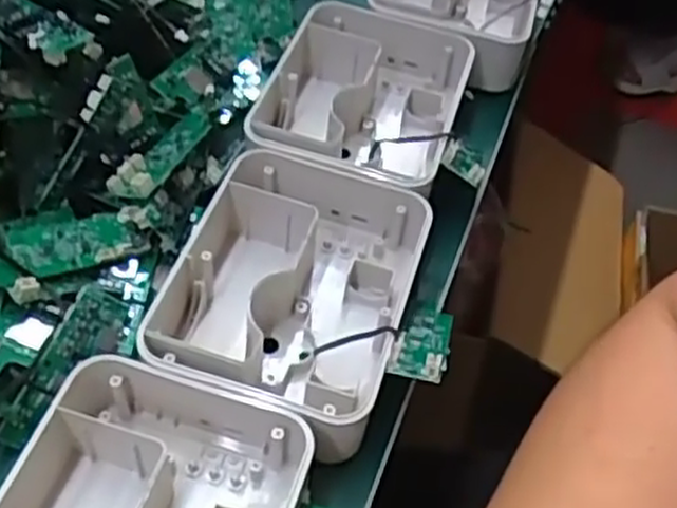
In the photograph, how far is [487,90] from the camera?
0.494 m

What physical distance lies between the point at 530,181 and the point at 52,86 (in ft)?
2.537

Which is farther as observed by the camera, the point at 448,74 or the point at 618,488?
the point at 448,74

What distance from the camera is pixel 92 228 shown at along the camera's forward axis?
1.259 ft

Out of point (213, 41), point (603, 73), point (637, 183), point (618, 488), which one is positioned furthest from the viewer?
point (637, 183)

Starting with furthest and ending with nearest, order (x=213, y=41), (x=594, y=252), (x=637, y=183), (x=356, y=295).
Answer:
(x=637, y=183)
(x=594, y=252)
(x=213, y=41)
(x=356, y=295)

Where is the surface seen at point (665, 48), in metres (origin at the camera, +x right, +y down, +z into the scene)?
(0.503, -0.317, 1.247)

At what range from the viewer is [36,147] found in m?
0.398

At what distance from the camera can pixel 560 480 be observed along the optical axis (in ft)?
0.932

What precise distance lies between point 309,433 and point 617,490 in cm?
11.1

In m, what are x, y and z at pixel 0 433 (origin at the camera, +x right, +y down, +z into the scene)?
(-0.135, 0.072, 0.341)

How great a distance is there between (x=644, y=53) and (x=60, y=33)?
1.080 m

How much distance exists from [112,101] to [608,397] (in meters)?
0.254

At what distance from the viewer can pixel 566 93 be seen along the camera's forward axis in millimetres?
1186

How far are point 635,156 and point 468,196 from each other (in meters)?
1.080

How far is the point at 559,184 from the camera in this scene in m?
1.082

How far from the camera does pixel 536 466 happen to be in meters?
0.300

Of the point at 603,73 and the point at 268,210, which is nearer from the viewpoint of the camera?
the point at 268,210

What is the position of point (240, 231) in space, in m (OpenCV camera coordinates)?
(-0.048, -0.011, 0.412)

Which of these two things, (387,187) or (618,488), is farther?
(387,187)

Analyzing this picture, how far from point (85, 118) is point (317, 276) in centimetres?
13.1

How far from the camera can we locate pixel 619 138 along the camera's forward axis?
4.383ft

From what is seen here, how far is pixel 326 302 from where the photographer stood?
39.8cm
